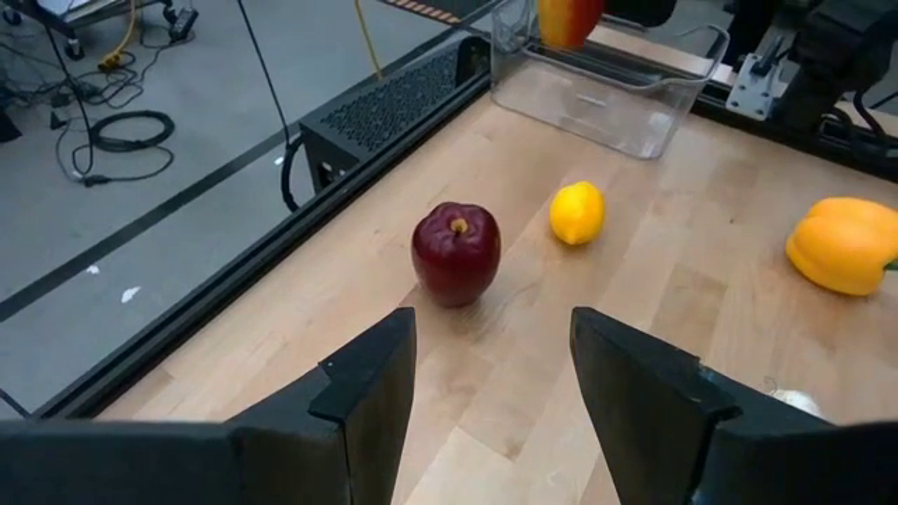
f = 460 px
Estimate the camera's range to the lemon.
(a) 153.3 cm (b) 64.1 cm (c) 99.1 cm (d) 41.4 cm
d
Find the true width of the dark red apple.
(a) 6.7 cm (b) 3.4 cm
a
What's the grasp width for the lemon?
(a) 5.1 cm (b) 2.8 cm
a
